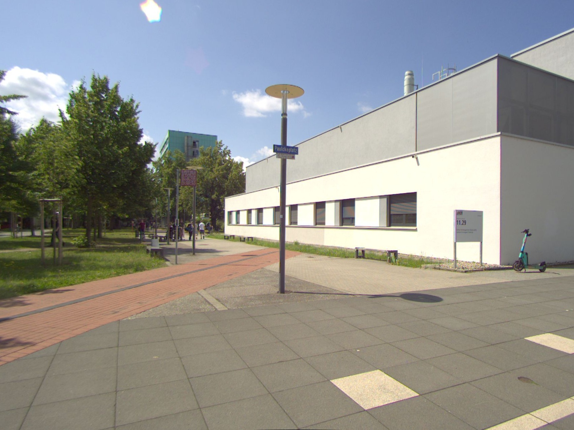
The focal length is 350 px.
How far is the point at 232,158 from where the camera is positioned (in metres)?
67.1

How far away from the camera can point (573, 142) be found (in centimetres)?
1665

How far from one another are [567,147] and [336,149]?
13.8 meters

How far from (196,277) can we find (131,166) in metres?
12.2

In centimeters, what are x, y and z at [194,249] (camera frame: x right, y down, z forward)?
(-490, 179, 1898)

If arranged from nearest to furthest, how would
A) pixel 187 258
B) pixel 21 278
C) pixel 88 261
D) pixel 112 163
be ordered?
pixel 21 278
pixel 88 261
pixel 187 258
pixel 112 163

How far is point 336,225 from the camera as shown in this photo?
20919mm

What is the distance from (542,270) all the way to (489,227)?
6.95ft

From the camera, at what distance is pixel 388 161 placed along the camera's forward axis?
1686 cm

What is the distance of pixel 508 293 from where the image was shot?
7.08 meters

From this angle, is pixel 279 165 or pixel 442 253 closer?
pixel 279 165

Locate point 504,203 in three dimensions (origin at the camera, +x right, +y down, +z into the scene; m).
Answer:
(7.54, -0.37, 11.99)

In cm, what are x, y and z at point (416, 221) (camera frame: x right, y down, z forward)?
(562, 26, 1514)

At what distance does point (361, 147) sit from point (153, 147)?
1239cm

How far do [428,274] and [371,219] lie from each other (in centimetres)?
852

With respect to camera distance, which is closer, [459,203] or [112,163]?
[459,203]

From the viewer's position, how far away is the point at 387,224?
56.5ft

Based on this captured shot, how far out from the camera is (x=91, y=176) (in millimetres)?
18452

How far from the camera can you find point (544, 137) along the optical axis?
1564cm

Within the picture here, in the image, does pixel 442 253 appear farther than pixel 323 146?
No

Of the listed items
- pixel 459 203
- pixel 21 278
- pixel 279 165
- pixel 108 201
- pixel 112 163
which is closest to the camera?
pixel 279 165

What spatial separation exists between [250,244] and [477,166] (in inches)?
602

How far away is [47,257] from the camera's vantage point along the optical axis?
13.2m
